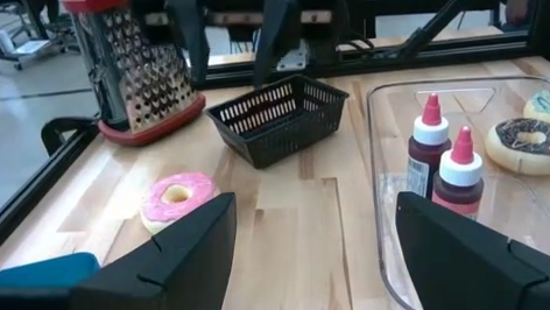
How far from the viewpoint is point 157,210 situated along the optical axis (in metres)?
0.378

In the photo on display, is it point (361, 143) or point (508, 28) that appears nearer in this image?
point (361, 143)

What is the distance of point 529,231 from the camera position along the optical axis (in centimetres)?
32.4

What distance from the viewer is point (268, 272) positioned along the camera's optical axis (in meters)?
0.332

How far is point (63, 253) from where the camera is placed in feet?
1.268

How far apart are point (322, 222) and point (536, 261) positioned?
0.310 metres

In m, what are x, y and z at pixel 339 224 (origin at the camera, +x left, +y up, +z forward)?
(-0.062, -0.067, 0.365)

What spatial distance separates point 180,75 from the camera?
55.7cm

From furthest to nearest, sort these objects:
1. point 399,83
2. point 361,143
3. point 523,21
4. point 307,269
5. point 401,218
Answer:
point 523,21 > point 399,83 > point 361,143 > point 307,269 > point 401,218

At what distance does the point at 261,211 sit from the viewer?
397mm

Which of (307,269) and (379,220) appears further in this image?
(379,220)

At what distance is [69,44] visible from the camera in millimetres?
3989

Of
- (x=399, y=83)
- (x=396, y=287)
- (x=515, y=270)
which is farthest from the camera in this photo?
(x=399, y=83)

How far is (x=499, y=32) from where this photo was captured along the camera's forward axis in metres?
0.680

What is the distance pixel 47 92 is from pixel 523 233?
12.220 ft

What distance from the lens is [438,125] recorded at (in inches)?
11.86

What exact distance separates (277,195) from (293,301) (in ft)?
0.434

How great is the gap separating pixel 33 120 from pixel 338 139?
303.6 centimetres

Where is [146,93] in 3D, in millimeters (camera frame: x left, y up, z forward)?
(177, 84, 518)

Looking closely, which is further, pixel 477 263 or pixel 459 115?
pixel 459 115

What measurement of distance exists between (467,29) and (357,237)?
22.66 inches

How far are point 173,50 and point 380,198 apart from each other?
13.95 inches

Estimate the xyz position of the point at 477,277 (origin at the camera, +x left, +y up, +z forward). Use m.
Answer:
(-0.038, -0.023, 0.070)
